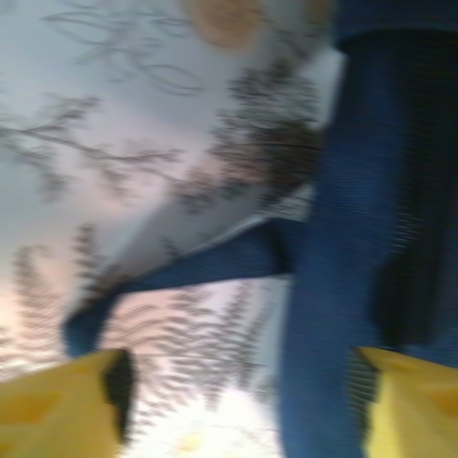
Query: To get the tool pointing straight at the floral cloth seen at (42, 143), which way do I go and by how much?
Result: Left: 5.9 cm / up: 4.7 cm.
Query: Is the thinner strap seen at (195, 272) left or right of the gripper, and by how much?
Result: Left: 1.8 cm.
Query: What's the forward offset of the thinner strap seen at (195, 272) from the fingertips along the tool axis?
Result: 5.6 cm.
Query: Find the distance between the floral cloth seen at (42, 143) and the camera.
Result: 10.9 cm.
